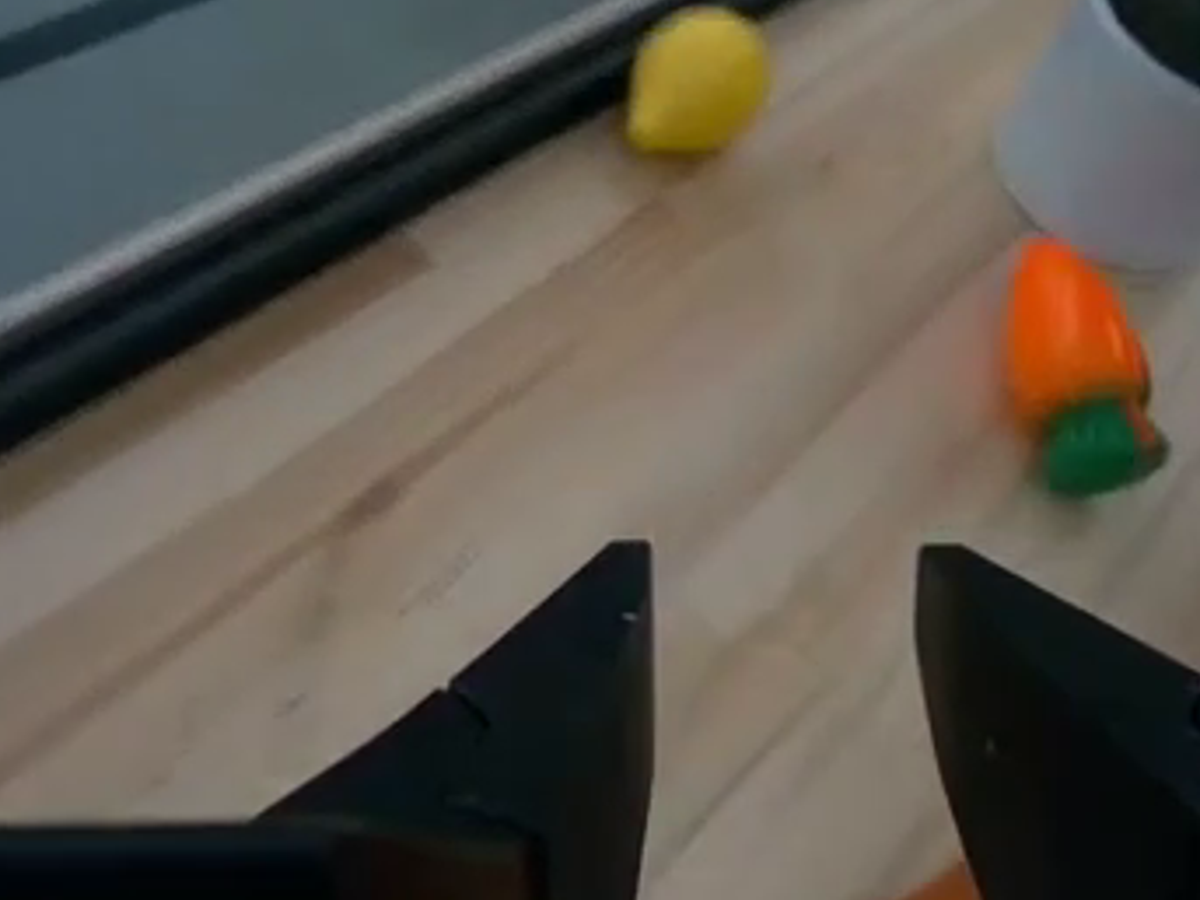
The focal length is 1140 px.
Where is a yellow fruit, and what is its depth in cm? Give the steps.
Position in the image: (694, 78)
Edge pixels: (691, 160), (707, 6)
Span in pixels = √((707 − 691)² + (160 − 6)²) = 155 px
True span ≈ 5.0 cm
Distance from the camera = focal length × true span ÷ span in pixels = 1140 × 5.0 ÷ 155 = 36.8 cm
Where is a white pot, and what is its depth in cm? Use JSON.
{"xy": [1152, 120], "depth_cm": 36.7}
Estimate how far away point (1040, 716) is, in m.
0.08
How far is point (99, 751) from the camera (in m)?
0.24
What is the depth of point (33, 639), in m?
0.25
